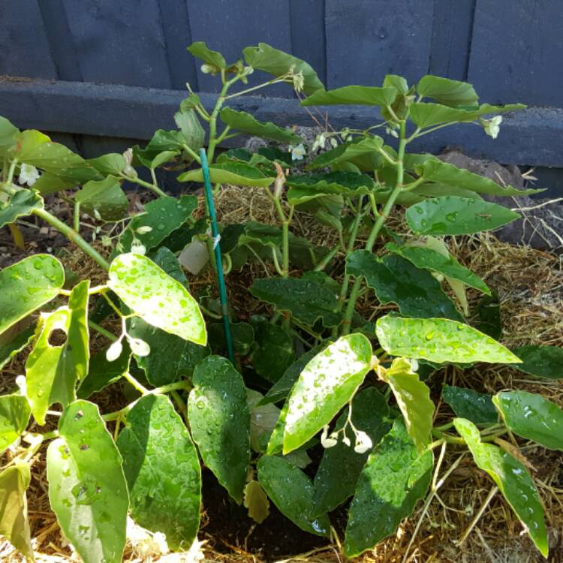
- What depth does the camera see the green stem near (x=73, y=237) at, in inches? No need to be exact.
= 55
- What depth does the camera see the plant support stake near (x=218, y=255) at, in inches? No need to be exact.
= 56
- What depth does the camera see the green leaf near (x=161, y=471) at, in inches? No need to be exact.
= 50
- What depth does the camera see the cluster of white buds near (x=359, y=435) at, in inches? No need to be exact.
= 46
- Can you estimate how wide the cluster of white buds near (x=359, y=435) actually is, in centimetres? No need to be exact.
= 6
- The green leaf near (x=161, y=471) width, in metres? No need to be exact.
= 0.09
